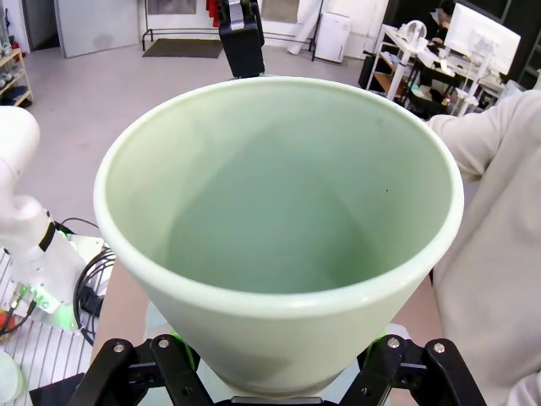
Distance (the spot at pixel x=489, y=279, the pale green cup at x=279, y=227): 0.416 m
Distance (the spot at pixel x=488, y=285, the spot at pixel x=395, y=235): 0.414 m
Distance (the spot at pixel x=73, y=41, the spot at pixel x=64, y=167): 2.300 m
Distance (the spot at pixel x=188, y=245, the spot at pixel x=390, y=20): 3.918 m
depth at the pale green cup at x=279, y=227: 0.139 m
the spot at pixel x=395, y=235 depth: 0.101 m
the spot at pixel x=489, y=279 z distance from camera: 0.378 m
